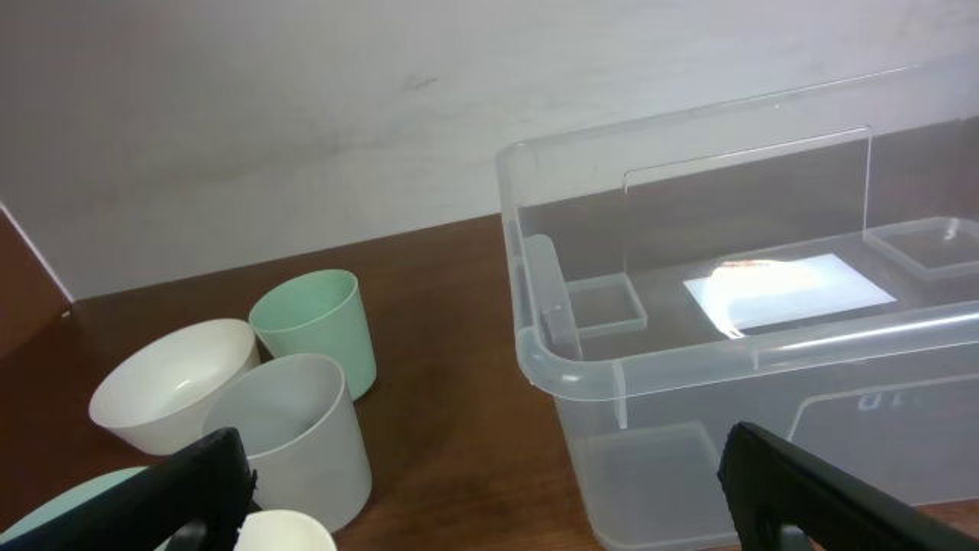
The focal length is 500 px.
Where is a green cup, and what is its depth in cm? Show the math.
Position in the image: (311, 326)
Endpoints: (270, 350), (367, 327)
Apparent size = √((367 − 270)² + (350 − 327)²) = 100 px
Actual size ≈ 6.5 cm
Depth = focal length × actual size ÷ apparent size = 500 × 6.5 ÷ 100 = 32.5 cm
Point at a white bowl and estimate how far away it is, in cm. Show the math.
Position in the image: (155, 397)
Endpoints: (126, 440), (221, 320)
Apparent size = √((221 − 126)² + (440 − 320)²) = 153 px
Actual size ≈ 11.5 cm
Depth = focal length × actual size ÷ apparent size = 500 × 11.5 ÷ 153 = 37.6 cm
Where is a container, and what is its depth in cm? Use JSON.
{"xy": [742, 234], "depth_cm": 41.9}
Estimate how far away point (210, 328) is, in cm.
41.6
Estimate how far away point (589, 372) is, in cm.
15.6
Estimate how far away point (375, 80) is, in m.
0.54
